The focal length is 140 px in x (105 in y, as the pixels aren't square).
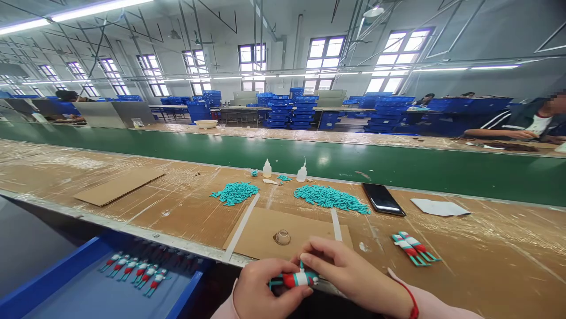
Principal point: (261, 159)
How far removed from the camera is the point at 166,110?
678.9 cm

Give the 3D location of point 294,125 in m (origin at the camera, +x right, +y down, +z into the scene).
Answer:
(0.913, -1.252, 3.795)

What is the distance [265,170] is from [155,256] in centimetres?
58.6

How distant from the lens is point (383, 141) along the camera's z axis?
1.088m

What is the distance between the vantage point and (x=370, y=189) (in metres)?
0.532

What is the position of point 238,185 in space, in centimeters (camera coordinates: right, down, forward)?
(-8.7, 12.9, 53.8)

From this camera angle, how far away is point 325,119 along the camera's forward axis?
162.56 inches

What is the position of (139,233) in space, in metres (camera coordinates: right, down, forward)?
(-0.333, 0.261, 0.377)

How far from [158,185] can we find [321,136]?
1.253 m

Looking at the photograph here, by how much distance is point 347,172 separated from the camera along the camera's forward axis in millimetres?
665

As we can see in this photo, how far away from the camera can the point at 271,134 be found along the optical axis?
1.350m

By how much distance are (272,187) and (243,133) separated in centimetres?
101.2

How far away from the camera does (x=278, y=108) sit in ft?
12.259

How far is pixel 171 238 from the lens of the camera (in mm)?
356

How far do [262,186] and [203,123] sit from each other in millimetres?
1435

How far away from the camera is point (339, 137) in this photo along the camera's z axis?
4.032 ft

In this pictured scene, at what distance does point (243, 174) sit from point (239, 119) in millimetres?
4664

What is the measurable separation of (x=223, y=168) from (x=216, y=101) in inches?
198.51
